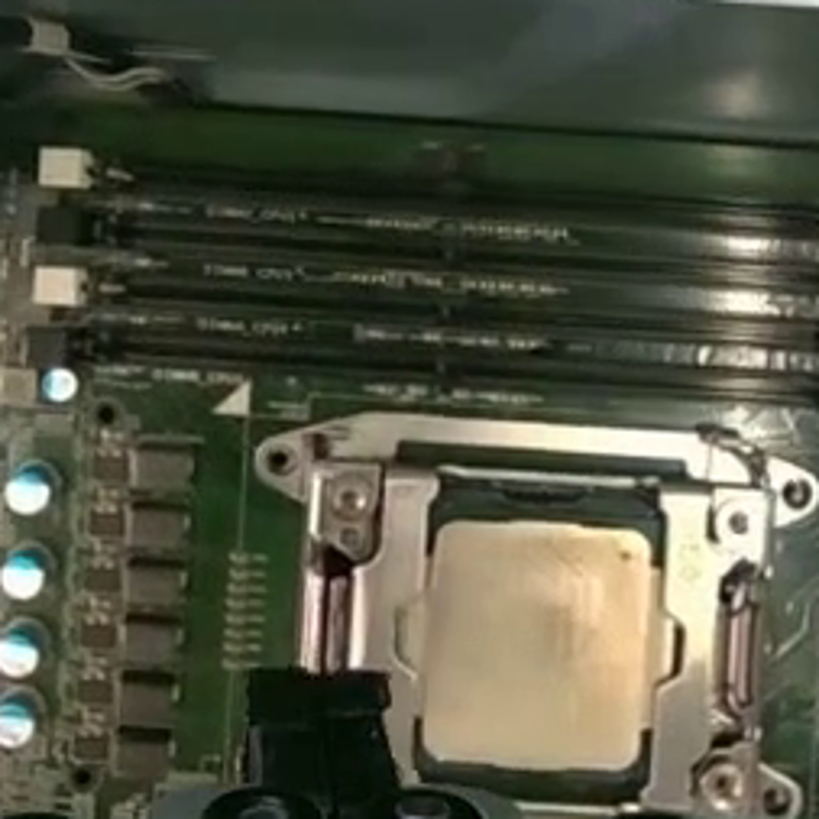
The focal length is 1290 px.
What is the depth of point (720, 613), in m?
0.227
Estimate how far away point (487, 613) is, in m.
0.225
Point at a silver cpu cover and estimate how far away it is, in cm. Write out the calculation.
Location: (548, 584)
Endpoints: (306, 617), (758, 643)
Span in pixels = √((758 − 306)² + (643 − 617)²) = 453 px
Physical span ≈ 8.0 cm
Distance = focal length × physical span ÷ span in pixels = 1290 × 8.0 ÷ 453 = 22.8 cm
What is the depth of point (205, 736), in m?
0.232
